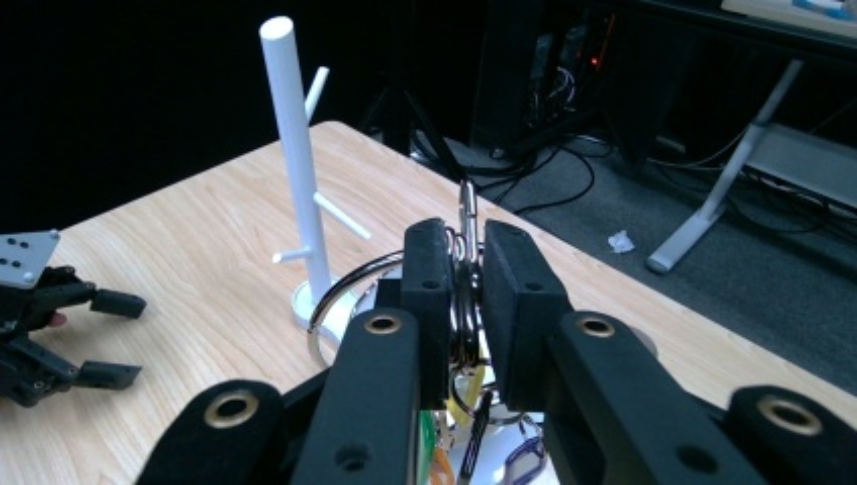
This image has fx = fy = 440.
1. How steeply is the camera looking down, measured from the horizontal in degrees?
About 43°
